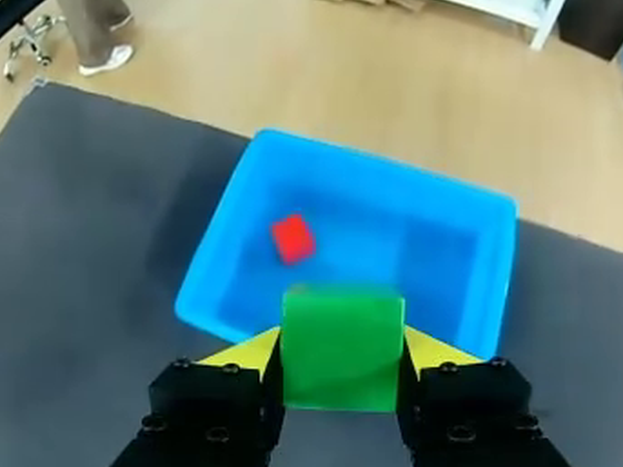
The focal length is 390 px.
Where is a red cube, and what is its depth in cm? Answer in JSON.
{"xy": [291, 238], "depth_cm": 31.5}
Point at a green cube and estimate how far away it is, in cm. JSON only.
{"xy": [342, 346], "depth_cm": 9.6}
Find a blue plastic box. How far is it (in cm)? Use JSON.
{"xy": [215, 258], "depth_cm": 27.8}
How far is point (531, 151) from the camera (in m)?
1.282
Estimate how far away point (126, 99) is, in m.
1.354
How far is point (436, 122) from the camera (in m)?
1.319
